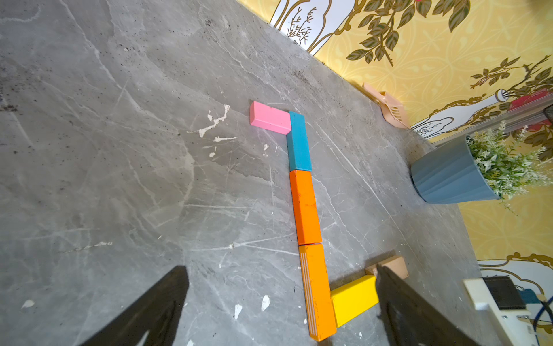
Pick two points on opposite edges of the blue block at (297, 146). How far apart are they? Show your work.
True span ≈ 8.8 cm
Edges: (295, 112), (300, 170)
Span in the image = sqrt((300 - 295)^2 + (170 - 112)^2) = 58 px
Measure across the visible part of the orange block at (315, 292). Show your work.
True span ≈ 3.0 cm
Edges: (304, 294), (329, 290)
Span in the image = sqrt((329 - 304)^2 + (294 - 290)^2) = 25 px
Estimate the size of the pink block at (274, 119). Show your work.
True span ≈ 6.3 cm
Edges: (250, 112), (291, 124)
Span in the image = sqrt((291 - 250)^2 + (124 - 112)^2) = 43 px
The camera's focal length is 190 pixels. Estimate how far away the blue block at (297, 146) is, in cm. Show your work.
Distance = focal length * true span / span in the image = 190 * 8.8 / 58 = 28.8 cm
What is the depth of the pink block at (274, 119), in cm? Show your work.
Distance = focal length * true span / span in the image = 190 * 6.3 / 43 = 27.8 cm
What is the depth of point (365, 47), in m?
0.441
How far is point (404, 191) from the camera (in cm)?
43.8
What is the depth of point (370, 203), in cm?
35.0
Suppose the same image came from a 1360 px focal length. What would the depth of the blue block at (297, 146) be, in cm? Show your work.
Distance = focal length * true span / span in the image = 1360 * 8.8 / 58 = 206.3 cm
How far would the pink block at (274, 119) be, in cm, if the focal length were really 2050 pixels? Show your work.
Distance = focal length * true span / span in the image = 2050 * 6.3 / 43 = 300.3 cm
